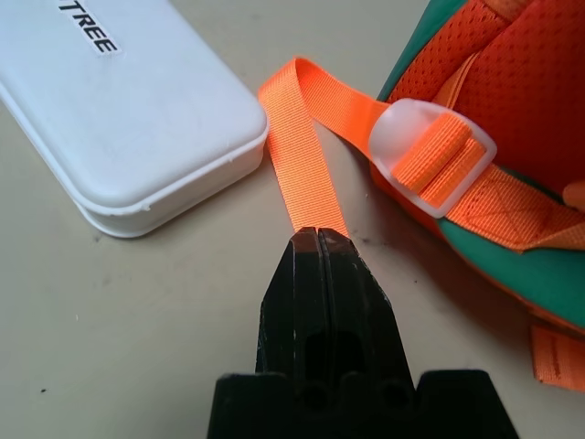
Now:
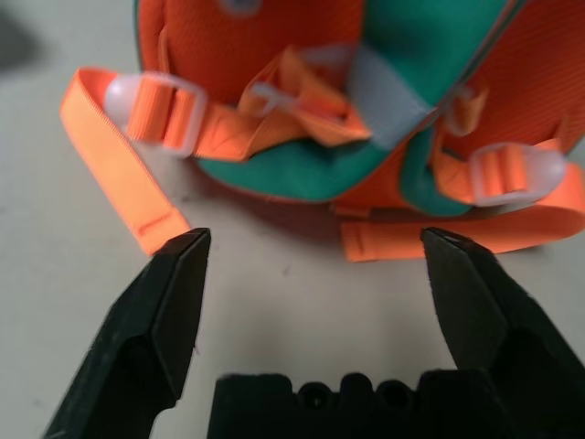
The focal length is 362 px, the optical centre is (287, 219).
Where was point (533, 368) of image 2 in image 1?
on the gripper
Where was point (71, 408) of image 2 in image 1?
on the gripper
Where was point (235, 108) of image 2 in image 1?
[524, 180]
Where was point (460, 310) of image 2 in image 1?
on the gripper
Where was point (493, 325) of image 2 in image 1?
on the gripper
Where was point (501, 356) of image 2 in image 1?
on the gripper
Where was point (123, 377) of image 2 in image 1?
on the gripper
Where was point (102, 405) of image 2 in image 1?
on the gripper
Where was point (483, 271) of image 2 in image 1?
on the gripper
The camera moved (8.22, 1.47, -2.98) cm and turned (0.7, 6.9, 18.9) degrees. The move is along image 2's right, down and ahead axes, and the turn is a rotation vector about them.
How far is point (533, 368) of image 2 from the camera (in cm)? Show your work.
Match in image 1: it moves with the camera, so can't triangulate
Estimated depth ≈ 7.2 cm
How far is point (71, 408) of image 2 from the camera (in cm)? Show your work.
Match in image 1: it moves with the camera, so can't triangulate
Estimated depth ≈ 6.2 cm
